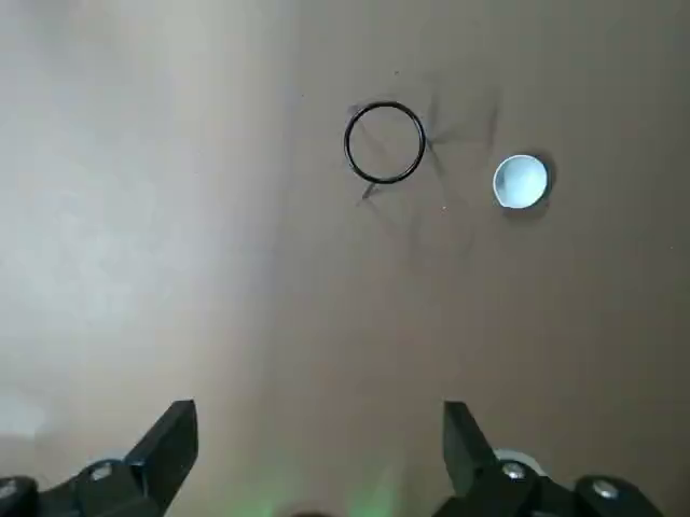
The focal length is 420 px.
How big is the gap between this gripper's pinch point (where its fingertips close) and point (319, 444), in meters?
0.529

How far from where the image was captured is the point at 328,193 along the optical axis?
554 millimetres

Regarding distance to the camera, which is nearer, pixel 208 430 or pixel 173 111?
pixel 173 111

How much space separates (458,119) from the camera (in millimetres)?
527

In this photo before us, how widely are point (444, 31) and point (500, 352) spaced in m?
0.431

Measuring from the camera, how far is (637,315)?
57.0 centimetres

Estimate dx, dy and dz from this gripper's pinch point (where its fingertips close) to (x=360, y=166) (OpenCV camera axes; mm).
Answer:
(27, -177, 390)

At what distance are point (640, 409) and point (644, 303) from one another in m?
0.162

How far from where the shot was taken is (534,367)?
0.592 meters

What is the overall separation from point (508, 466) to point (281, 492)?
657 millimetres

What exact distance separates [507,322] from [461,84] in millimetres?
323

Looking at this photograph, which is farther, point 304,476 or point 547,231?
point 304,476

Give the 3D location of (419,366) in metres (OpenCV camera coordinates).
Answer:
(0.106, 0.153, 0.599)

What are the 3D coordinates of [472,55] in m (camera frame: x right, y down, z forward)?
(0.156, -0.253, 0.511)

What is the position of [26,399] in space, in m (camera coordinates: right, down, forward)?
(-0.493, 0.214, 0.639)

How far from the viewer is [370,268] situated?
0.573 metres

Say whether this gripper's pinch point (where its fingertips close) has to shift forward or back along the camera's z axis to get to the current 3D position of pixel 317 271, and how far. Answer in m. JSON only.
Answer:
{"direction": "forward", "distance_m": 0.421}

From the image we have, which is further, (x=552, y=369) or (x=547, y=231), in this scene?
(x=552, y=369)

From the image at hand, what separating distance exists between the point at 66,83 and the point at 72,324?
335 mm

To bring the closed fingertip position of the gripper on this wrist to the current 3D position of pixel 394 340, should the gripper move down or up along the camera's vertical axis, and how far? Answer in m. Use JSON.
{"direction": "down", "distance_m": 0.060}

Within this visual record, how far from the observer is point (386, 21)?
1.665 feet

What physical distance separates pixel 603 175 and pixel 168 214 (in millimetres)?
577

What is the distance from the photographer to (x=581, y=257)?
0.557 meters

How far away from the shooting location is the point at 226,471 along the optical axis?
0.650 meters

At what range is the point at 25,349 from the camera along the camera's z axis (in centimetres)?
62.1
